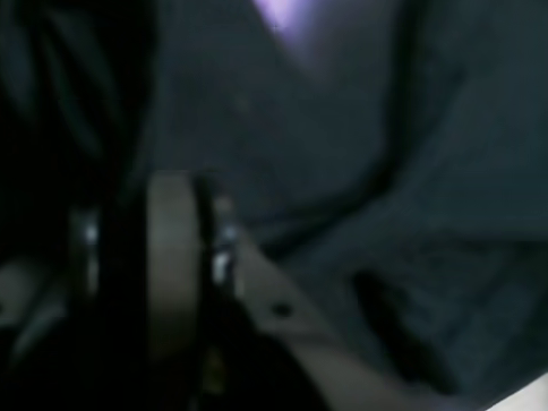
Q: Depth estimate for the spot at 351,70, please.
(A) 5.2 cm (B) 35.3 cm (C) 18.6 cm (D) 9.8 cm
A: (C)
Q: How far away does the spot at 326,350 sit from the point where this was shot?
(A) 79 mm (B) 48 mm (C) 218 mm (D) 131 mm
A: (A)
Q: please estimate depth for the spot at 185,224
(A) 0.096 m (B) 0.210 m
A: (A)
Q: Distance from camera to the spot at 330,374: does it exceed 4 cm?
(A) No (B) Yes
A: (B)
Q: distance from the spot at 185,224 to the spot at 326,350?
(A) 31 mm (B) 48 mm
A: (A)
